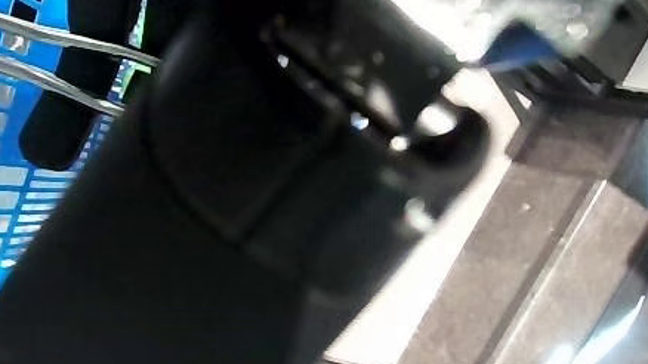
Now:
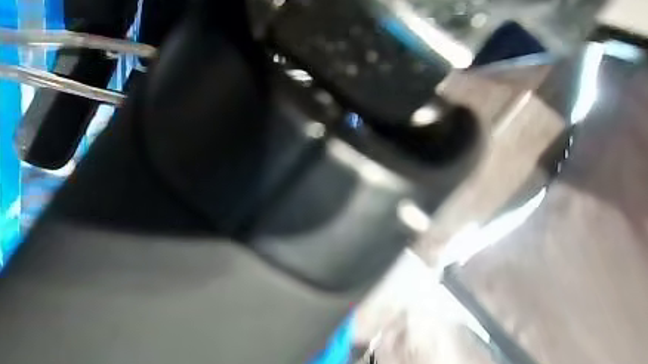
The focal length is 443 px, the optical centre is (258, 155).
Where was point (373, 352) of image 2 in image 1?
out of view
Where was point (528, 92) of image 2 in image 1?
[602, 182]
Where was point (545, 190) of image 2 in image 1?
[643, 295]
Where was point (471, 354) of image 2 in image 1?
out of view
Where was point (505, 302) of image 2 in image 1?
out of view
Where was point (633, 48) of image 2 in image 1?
out of view
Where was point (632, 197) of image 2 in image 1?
out of view
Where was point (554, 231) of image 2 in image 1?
out of view
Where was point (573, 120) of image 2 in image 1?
out of view
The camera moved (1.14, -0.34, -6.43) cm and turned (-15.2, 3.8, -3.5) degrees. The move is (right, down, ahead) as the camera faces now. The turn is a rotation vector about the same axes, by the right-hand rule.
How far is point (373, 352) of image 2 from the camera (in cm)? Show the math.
In image 1: out of view, so can't triangulate
Estimated depth ≈ 95.6 cm
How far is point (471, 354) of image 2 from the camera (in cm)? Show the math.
In image 1: out of view, so can't triangulate
Estimated depth ≈ 83.1 cm
